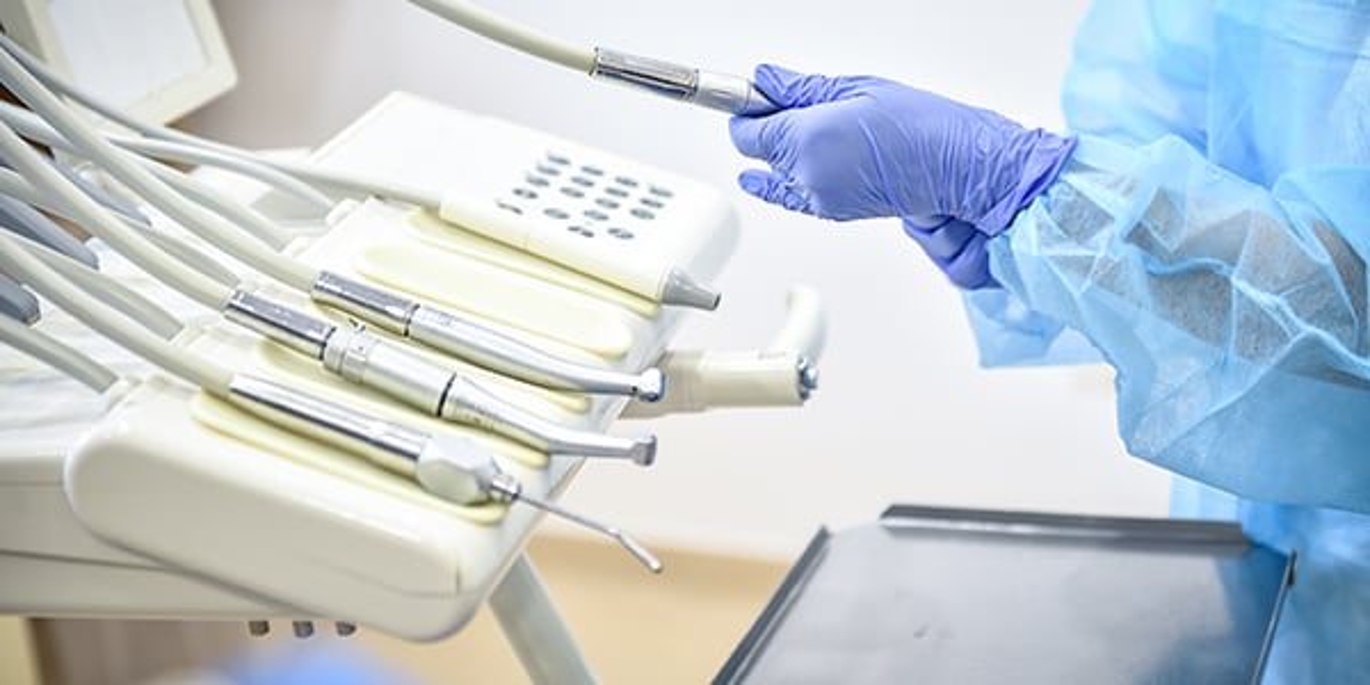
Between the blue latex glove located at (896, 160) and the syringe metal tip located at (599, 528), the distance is 36.0 cm.
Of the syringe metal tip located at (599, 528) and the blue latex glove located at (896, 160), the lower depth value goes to the syringe metal tip.
